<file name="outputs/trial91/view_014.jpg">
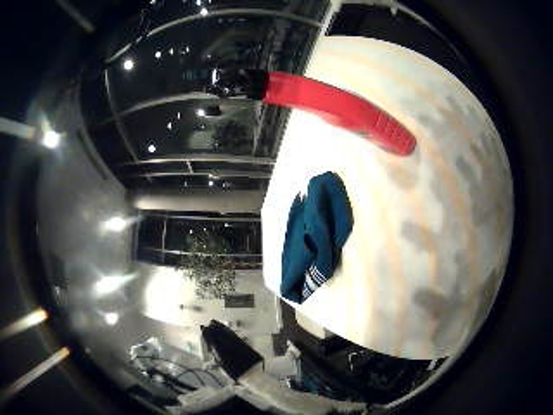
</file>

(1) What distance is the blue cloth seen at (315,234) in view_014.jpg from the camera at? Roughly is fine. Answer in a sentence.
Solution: Measured from the camera, the blue cloth seen at (315,234) in view_014.jpg is 0.3 m away.
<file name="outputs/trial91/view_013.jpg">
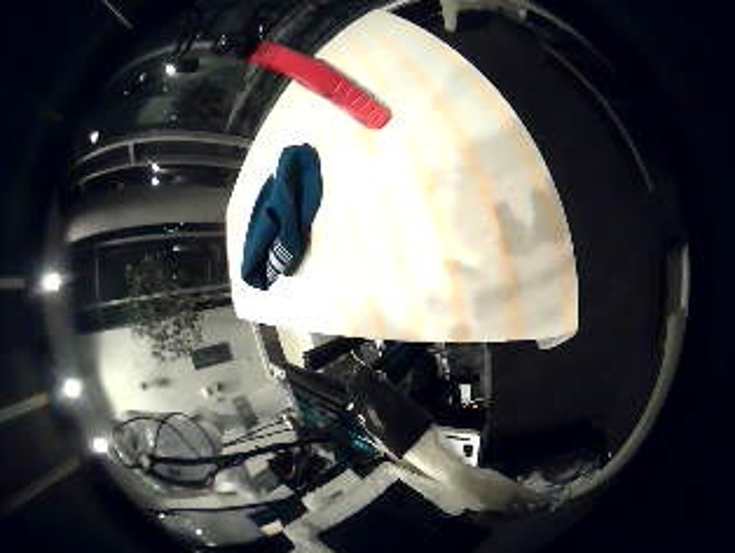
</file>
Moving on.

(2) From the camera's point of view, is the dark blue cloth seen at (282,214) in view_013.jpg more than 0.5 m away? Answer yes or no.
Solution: No.
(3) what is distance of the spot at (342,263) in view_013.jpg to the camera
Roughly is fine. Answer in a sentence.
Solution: Along the camera's viewing axis, the spot at (342,263) in view_013.jpg is 0.3 m out.
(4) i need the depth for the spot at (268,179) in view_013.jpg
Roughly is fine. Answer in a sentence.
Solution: The camera sees the spot at (268,179) in view_013.jpg at a depth of 0.4 m.
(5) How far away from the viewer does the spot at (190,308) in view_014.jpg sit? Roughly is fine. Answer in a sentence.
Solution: Looking through the camera, the spot at (190,308) in view_014.jpg is about 2.2 m away.
